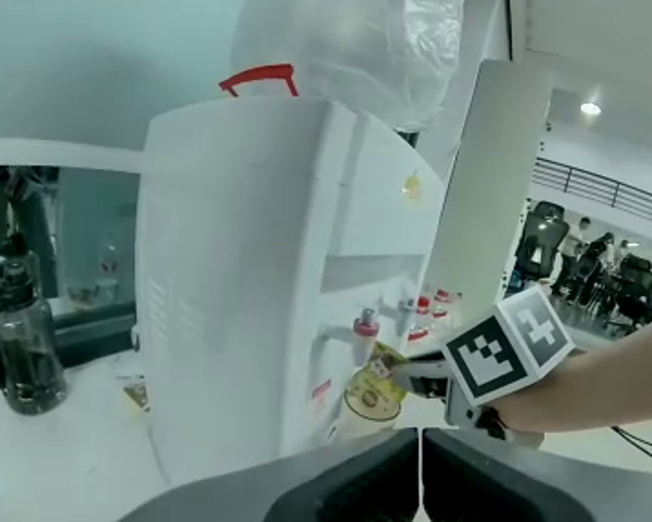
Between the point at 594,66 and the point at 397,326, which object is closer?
the point at 397,326

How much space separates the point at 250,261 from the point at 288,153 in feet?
0.242

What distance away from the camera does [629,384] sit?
10.8 centimetres

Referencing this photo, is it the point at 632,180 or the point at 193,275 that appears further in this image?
the point at 632,180

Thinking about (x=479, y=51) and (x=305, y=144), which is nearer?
(x=305, y=144)

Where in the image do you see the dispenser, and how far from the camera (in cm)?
(228, 290), 21.1 cm

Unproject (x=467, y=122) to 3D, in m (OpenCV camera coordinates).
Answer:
(0.743, -0.818, 1.361)

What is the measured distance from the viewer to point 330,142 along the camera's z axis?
0.165 metres

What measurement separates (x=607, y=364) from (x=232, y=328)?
296mm

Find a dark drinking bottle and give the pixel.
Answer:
(26, 348)

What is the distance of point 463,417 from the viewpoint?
0.195 m

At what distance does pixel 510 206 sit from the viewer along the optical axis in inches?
48.51

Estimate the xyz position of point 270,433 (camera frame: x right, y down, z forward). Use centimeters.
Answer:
(-5.3, 13.8, 20.7)

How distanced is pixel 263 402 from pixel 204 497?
0.504 feet

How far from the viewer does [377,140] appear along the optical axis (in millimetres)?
198

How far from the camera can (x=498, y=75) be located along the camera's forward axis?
125.1 centimetres

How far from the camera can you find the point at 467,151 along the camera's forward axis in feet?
4.474

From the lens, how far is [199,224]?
0.228m

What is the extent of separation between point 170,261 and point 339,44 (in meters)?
0.256
